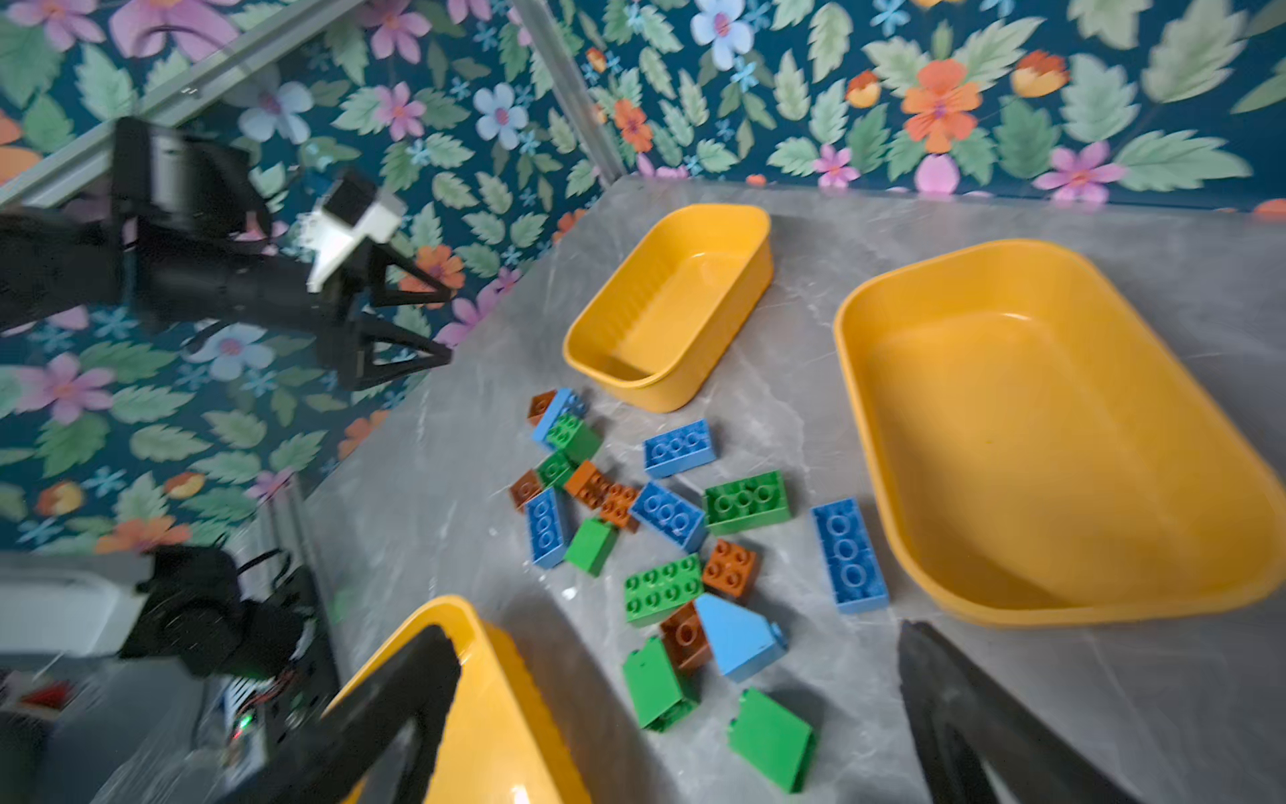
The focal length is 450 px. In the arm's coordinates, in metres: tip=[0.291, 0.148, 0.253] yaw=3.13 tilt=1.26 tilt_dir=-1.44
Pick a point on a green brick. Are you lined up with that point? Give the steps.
Green brick: at (771, 738)
Going straight down, the gripper lands at: (828, 769)
Error right in the picture: about -0.024 m
Error up in the picture: about 0.012 m
Picture right, in the arm's axes = (cos(yaw), sin(yaw)) = (cos(3.13), sin(3.13)) = (-1.000, 0.012)
Picture up, in the arm's axes = (-sin(yaw), cos(yaw)) = (-0.012, -1.000)
Move = error right * picture right + error up * picture up = -0.024 * (-1.000, 0.012) + 0.012 * (-0.012, -1.000) = (0.024, -0.012) m
New position = tip + move = (0.291, 0.148) + (0.024, -0.012) = (0.315, 0.136) m
Distance to move = sqrt(0.024^2 + (-0.012)^2) = 0.027 m
Lined up (within 0.02 m)? 0.027 >= 0.02, so no
